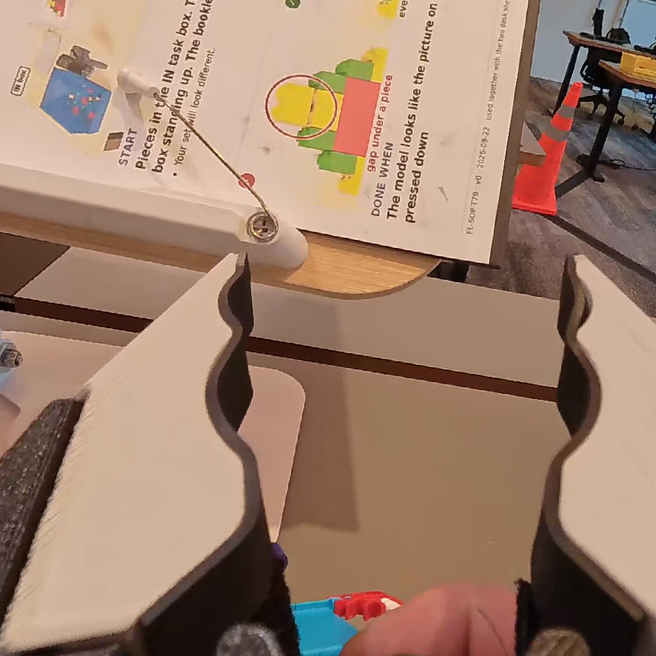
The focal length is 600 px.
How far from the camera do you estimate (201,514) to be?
0.075 m

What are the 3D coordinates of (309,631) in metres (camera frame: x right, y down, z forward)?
(-0.004, 0.112, 0.225)

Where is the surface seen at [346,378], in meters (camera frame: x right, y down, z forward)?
(0.019, 0.037, 0.441)

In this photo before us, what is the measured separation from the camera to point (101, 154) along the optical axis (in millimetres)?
251

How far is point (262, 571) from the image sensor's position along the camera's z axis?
0.076 meters

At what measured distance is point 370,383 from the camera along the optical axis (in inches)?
17.29

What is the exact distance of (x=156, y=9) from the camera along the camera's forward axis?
265 millimetres

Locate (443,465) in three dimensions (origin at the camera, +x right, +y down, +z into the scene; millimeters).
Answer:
(78, 88, 377)

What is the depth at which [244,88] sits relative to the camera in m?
0.256

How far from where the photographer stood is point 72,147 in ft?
0.826

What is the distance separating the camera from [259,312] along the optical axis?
0.502 m

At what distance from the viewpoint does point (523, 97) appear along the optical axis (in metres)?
0.247
